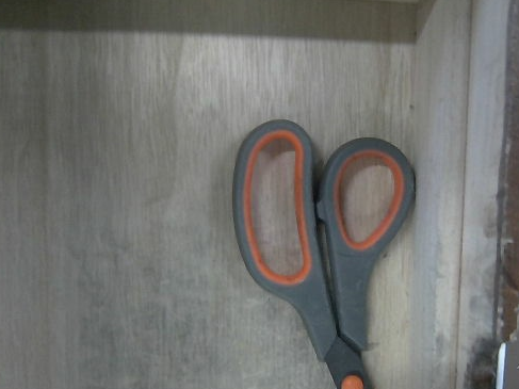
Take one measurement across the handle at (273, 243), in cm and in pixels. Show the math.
Real size ≈ 3.3 cm
Edge pixels: (239, 248), (316, 237)
Size in the image = √((316 - 239)² + (248 - 237)²) = 78 px
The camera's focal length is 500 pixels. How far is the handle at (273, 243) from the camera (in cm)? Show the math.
Distance from the camera = focal length · real size / size in the image = 500 · 3.3 / 78 = 21.2 cm
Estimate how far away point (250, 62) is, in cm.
20.5
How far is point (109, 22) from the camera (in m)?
0.196
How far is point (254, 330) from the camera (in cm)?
22.0
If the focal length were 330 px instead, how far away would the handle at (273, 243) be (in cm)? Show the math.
Distance from the camera = focal length · real size / size in the image = 330 · 3.3 / 78 = 14.0 cm
